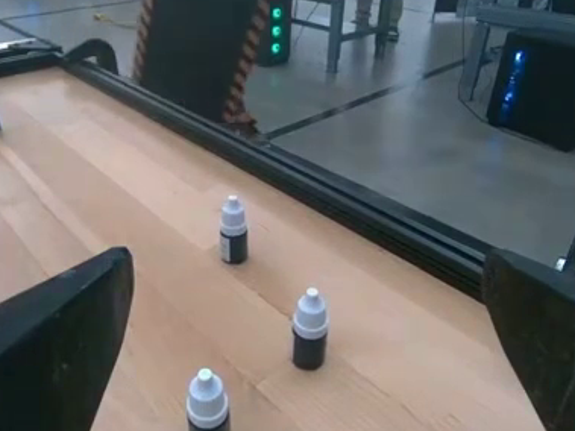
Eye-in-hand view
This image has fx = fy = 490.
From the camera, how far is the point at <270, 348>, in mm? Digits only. 271
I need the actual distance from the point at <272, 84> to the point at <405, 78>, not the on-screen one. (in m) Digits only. 0.710
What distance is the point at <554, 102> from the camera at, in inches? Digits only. 77.1
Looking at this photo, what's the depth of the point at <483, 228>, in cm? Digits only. 151.8
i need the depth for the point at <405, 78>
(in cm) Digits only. 261.8
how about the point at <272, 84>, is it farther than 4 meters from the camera No.
